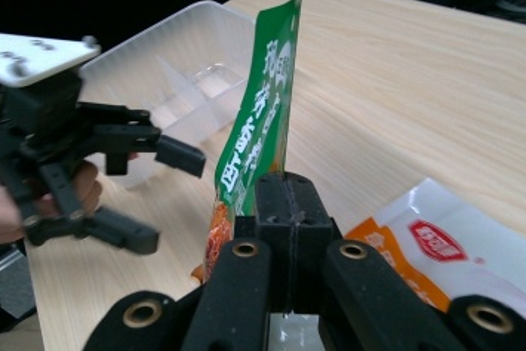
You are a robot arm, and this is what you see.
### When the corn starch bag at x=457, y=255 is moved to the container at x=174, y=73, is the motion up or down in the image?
up

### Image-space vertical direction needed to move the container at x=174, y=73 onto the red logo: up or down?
down

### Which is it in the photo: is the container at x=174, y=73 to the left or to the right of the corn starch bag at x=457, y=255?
left

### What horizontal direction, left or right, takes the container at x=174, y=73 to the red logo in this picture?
right

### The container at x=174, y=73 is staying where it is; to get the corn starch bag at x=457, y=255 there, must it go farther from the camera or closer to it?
farther

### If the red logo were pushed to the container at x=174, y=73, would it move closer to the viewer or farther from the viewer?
farther

